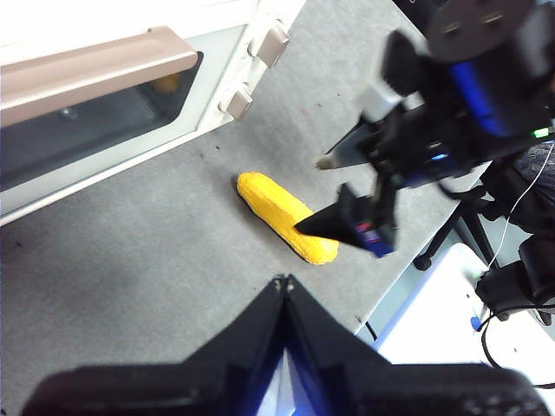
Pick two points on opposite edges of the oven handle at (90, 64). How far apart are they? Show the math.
Actual span ~ 2.5 cm
Endpoints: (85, 47), (101, 95)
Apparent span = sqrt((101 - 85)**2 + (95 - 47)**2) = 51 px
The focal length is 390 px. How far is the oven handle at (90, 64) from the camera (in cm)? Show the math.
Depth = focal length * actual span / apparent span = 390 * 2.5 / 51 = 19.1 cm
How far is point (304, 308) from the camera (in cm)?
10.2
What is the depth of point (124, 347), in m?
0.31
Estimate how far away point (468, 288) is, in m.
0.54
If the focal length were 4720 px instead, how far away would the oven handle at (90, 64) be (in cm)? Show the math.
Depth = focal length * actual span / apparent span = 4720 * 2.5 / 51 = 231.4 cm
